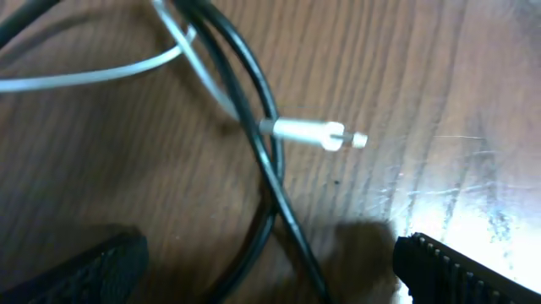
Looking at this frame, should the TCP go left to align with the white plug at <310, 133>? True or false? False
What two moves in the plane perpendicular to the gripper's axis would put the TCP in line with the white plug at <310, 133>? 1.3 centimetres to the right, then 3.8 centimetres up
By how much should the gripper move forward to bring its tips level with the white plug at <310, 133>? Approx. 1.3 centimetres
